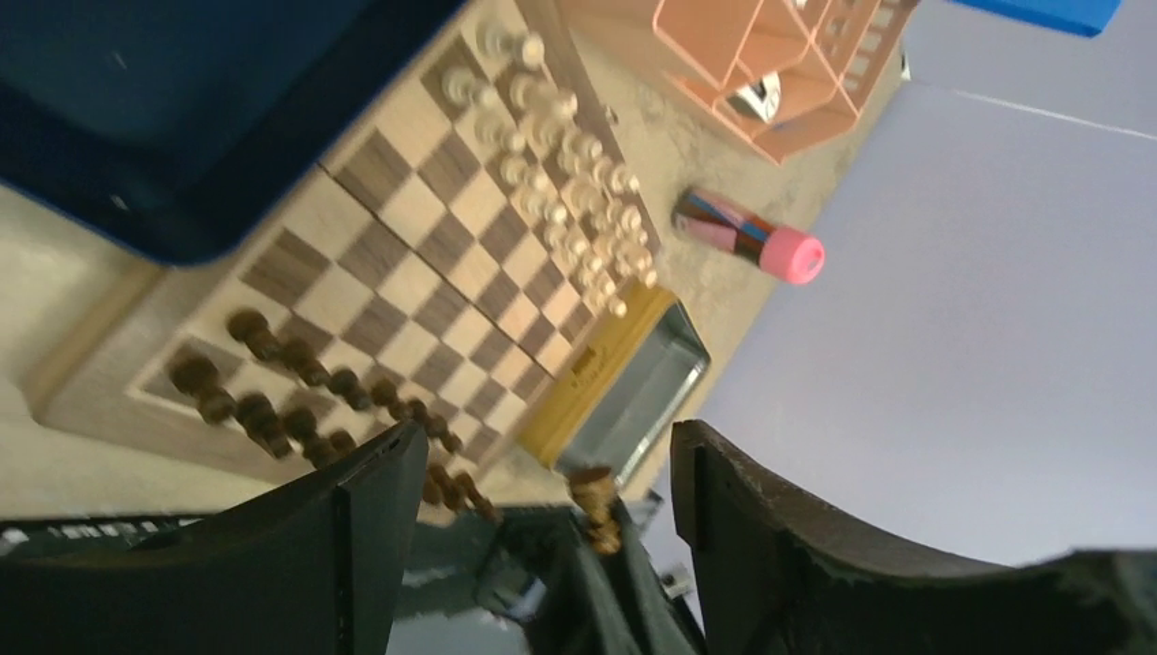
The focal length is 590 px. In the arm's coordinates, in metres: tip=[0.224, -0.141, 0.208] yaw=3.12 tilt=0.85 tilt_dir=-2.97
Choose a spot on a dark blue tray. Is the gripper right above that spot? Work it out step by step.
Dark blue tray: pixel (179, 101)
Going straight down, the gripper lands at: (252, 212)
Offset right in the picture ≈ -0.005 m
Offset up in the picture ≈ 0.041 m
Picture right, in the arm's axes = (cos(yaw), sin(yaw)) = (cos(3.12), sin(3.12)) = (-1.000, 0.022)
Picture up, in the arm's axes = (-sin(yaw), cos(yaw)) = (-0.022, -1.000)
Move = offset right * picture right + offset up * picture up = -0.005 * (-1.000, 0.022) + 0.041 * (-0.022, -1.000) = (0.004, -0.041) m
Target = tip + move = (0.224, -0.141) + (0.004, -0.041) = (0.228, -0.182) m
Distance to move = sqrt(0.004^2 + (-0.041)^2) = 0.041 m
Lined up (within 0.02 m)? 0.041 >= 0.02, so no
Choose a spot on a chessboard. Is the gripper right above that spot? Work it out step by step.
Chessboard: pixel (407, 300)
Going straight down, the gripper lands at: (252, 212)
Offset right in the picture ≈ 0.058 m
Offset up in the picture ≈ -0.075 m
Picture right, in the arm's axes = (cos(yaw), sin(yaw)) = (cos(3.12), sin(3.12)) = (-1.000, 0.022)
Picture up, in the arm's axes = (-sin(yaw), cos(yaw)) = (-0.022, -1.000)
Move = offset right * picture right + offset up * picture up = 0.058 * (-1.000, 0.022) + (-0.075) * (-0.022, -1.000) = (-0.056, 0.076) m
Target = tip + move = (0.224, -0.141) + (-0.056, 0.076) = (0.168, -0.065) m
Distance to move = sqrt((-0.056)^2 + 0.076^2) = 0.094 m
Lined up (within 0.02 m)? 0.094 >= 0.02, so no
